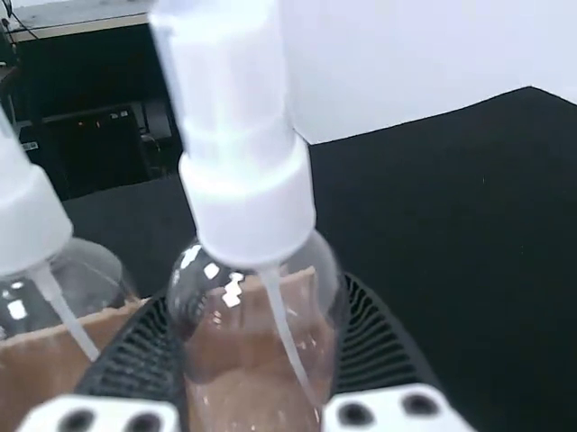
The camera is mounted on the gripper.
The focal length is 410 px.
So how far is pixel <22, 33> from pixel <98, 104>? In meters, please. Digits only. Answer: 0.263
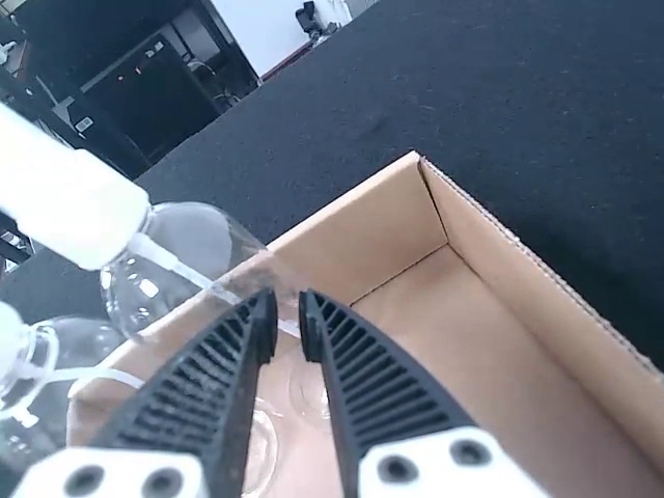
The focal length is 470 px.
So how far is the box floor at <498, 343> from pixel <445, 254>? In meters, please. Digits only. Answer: 0.041
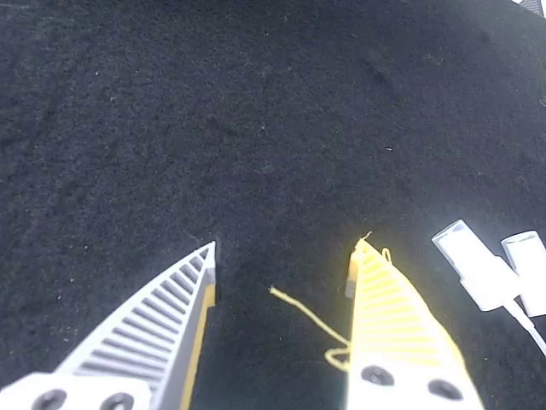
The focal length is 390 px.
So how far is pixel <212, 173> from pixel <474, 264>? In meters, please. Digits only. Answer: 0.134
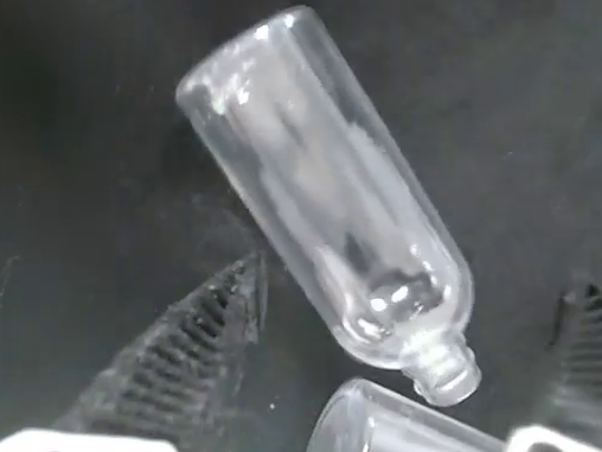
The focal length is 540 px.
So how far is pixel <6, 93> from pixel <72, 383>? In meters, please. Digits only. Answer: 0.084
